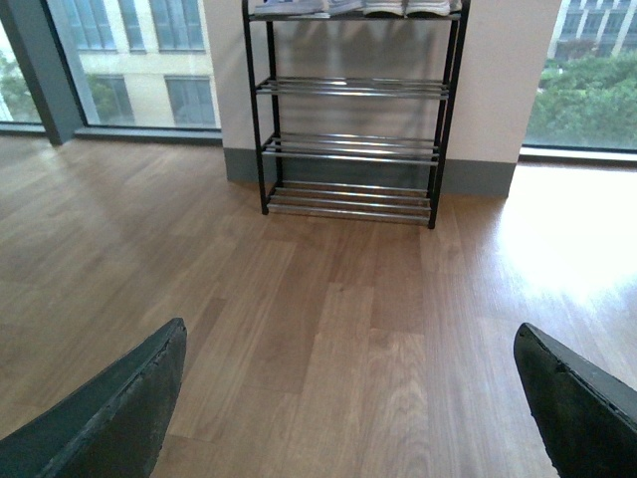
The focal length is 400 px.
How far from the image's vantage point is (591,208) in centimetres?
122.4

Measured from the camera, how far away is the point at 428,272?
3.150ft

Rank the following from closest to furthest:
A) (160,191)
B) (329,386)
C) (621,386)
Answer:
(621,386) → (329,386) → (160,191)

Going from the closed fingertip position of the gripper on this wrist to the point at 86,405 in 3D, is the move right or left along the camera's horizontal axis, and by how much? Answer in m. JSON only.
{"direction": "left", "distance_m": 0.048}

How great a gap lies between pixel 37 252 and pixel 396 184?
105.9 centimetres

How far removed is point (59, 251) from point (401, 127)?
1.013m

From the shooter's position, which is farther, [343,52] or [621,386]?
[343,52]

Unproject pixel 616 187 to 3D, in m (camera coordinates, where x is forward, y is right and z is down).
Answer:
(1.342, 1.018, -0.192)

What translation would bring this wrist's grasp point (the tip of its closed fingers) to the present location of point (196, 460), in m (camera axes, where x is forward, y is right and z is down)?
(0.480, -0.189, 0.298)

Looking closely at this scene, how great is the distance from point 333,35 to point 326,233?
0.536m

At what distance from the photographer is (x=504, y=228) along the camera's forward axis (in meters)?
1.134

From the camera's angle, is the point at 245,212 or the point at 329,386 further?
the point at 245,212

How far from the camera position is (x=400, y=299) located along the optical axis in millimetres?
875

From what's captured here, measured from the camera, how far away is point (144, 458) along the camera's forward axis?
8.0 cm

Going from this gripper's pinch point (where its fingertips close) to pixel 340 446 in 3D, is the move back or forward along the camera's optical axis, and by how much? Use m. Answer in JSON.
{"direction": "forward", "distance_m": 0.497}

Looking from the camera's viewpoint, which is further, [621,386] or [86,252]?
[86,252]

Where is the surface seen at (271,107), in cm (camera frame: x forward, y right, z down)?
(121.8, -14.7, -42.1)

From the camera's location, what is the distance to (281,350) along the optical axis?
0.754 meters

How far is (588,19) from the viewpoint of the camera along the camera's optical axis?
124.9cm

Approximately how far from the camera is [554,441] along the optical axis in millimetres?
83

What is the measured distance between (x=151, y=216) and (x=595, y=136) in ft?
5.085

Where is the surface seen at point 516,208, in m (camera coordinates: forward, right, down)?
(1.234, 0.617, -0.110)

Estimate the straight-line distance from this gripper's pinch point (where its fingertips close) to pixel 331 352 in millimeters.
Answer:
674

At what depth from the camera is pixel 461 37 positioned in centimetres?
87.7

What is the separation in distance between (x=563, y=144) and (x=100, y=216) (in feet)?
5.299

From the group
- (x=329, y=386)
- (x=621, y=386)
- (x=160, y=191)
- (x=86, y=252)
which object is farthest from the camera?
(x=160, y=191)

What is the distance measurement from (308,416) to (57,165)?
1.473 meters
